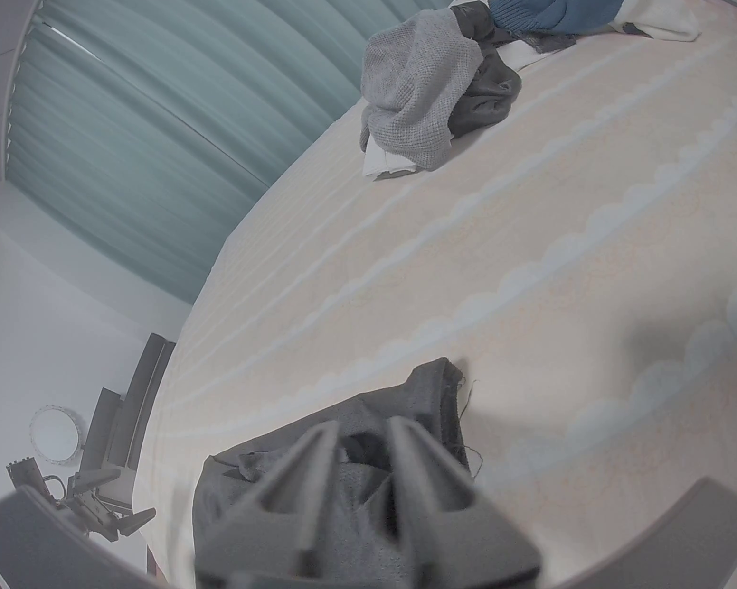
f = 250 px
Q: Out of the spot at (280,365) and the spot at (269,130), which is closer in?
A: the spot at (280,365)
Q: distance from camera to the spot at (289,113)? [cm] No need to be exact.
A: 110 centimetres
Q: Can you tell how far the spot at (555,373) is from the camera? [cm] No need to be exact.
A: 9 centimetres
